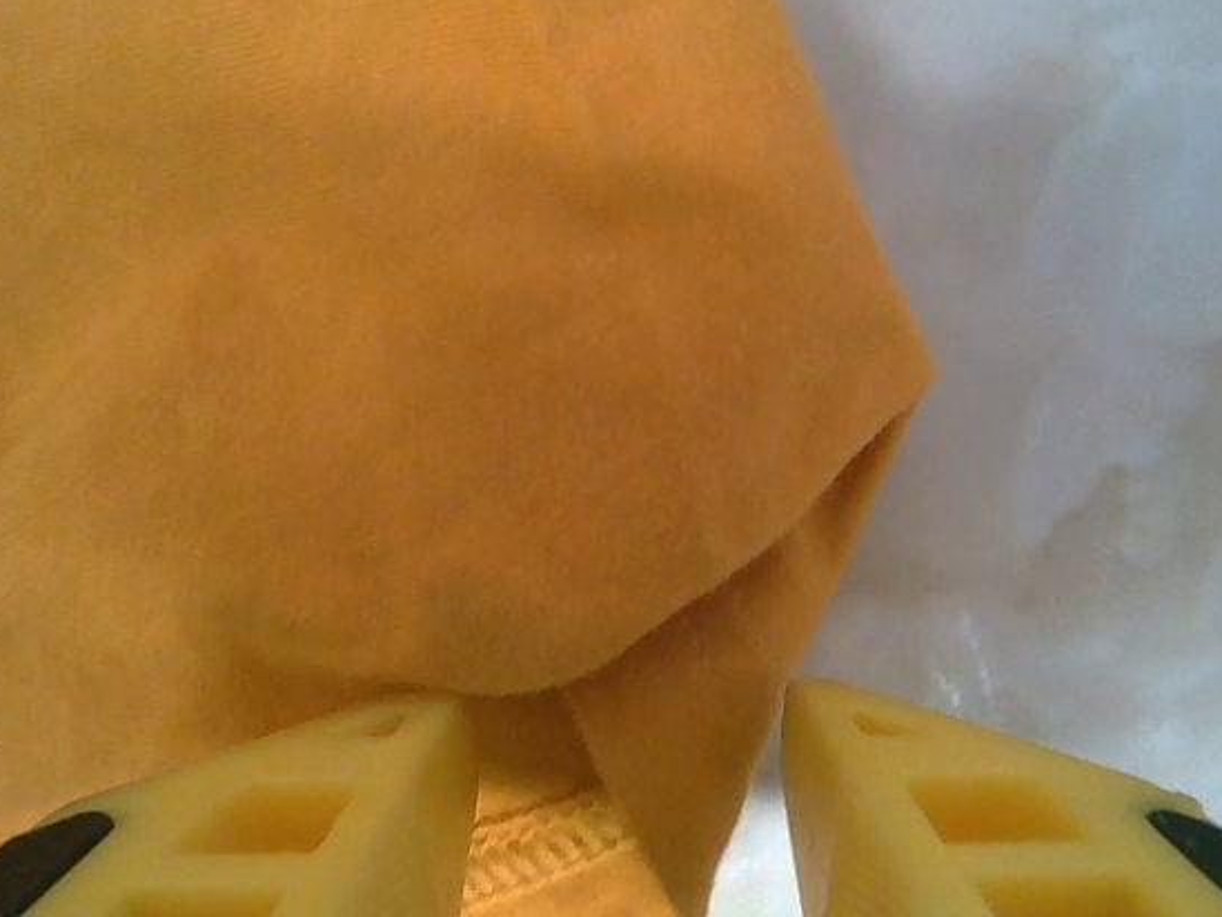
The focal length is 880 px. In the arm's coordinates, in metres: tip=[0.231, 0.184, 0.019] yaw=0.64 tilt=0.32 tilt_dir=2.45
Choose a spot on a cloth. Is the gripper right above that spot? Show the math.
Cloth: pixel (410, 314)
Spot straight below the gripper: (632, 718)
Gap right in the image ≈ -0.024 m
Gap up in the image ≈ 0.043 m
Image right, in the arm's axes = (cos(yaw), sin(yaw)) = (cos(0.64), sin(0.64)) = (0.802, 0.597)
Image up, in the arm's axes = (-sin(yaw), cos(yaw)) = (-0.597, 0.802)
Move = gap right × image right + gap up × image up = -0.024 × (0.802, 0.597) + 0.043 × (-0.597, 0.802) = (-0.045, 0.020) m
Goal = tip + move = (0.231, 0.184) + (-0.045, 0.020) = (0.186, 0.204) m
Length of the move = √((-0.045)² + 0.020²) = 0.049 m
Lined up (within 0.02 m)? 0.049 ≥ 0.02, so no
